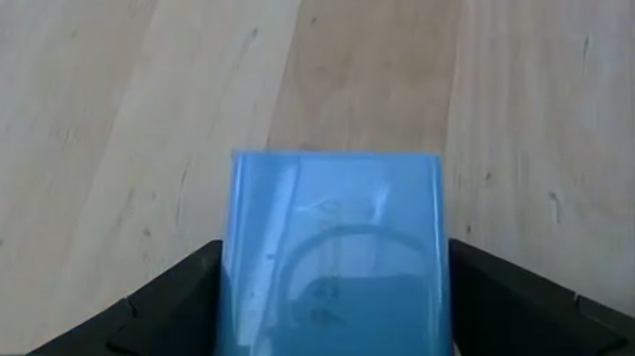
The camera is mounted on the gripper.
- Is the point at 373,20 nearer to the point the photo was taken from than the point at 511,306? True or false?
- false
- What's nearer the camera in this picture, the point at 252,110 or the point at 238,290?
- the point at 238,290
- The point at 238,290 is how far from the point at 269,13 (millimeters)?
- 86 mm
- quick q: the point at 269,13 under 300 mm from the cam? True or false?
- true
